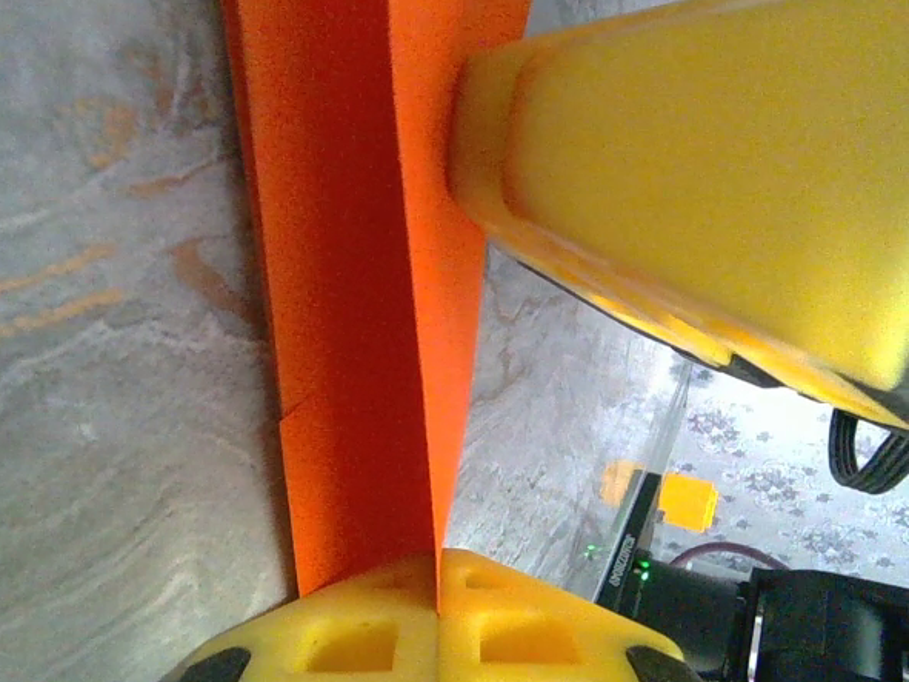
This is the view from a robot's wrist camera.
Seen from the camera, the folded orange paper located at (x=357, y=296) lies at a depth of 0.064 m.
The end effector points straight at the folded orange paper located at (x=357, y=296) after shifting 0.008 m to the left and 0.050 m up.
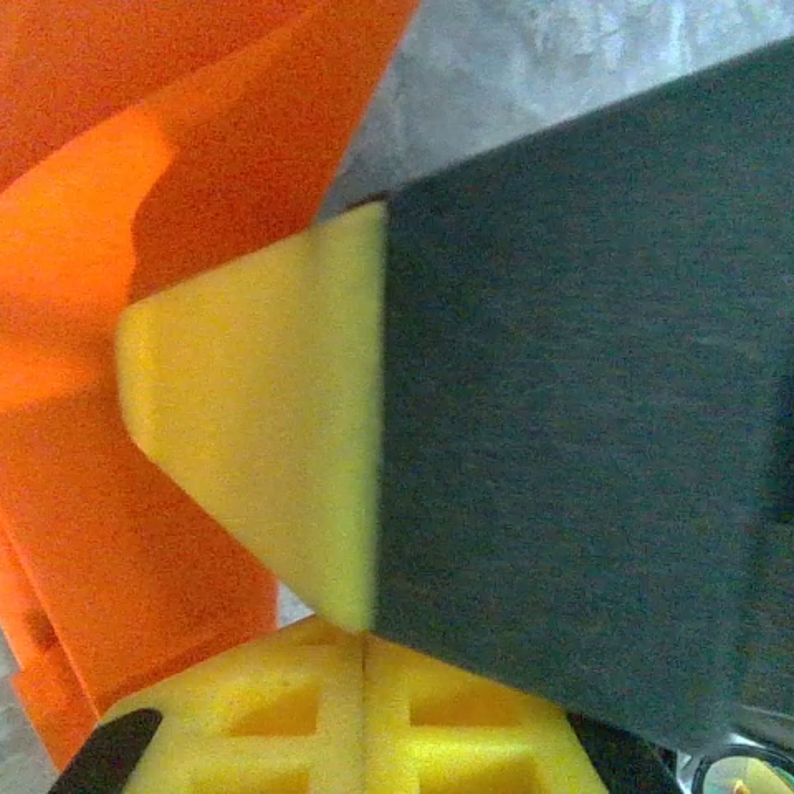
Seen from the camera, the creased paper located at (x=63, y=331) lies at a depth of 0.073 m.
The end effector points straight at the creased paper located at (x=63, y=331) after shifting 0.034 m to the left and 0.047 m up.
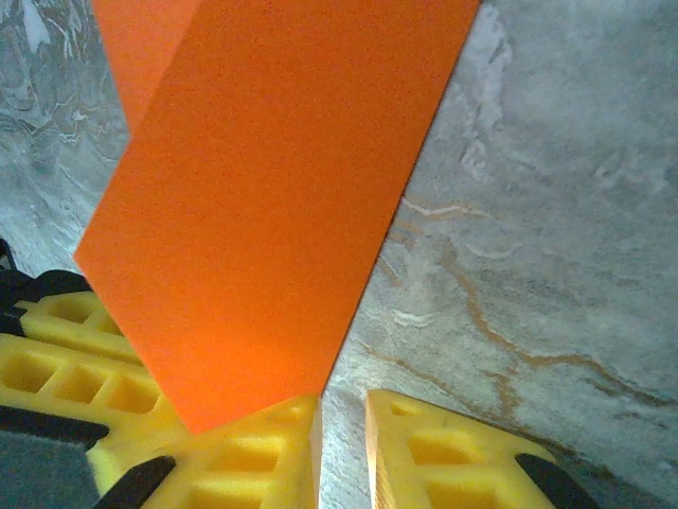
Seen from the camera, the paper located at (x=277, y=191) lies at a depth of 0.075 m.
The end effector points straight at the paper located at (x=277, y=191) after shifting 0.012 m to the left and 0.050 m up.
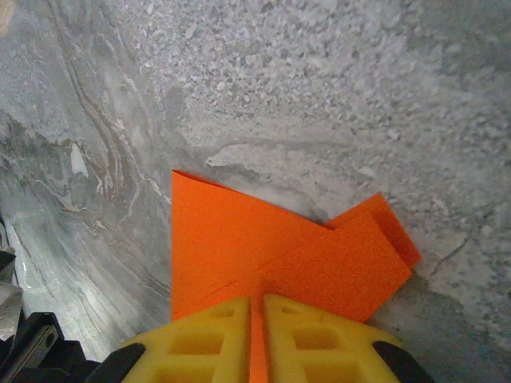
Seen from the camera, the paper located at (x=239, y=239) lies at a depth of 0.095 m.
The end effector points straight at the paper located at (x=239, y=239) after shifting 0.006 m to the left and 0.018 m up.
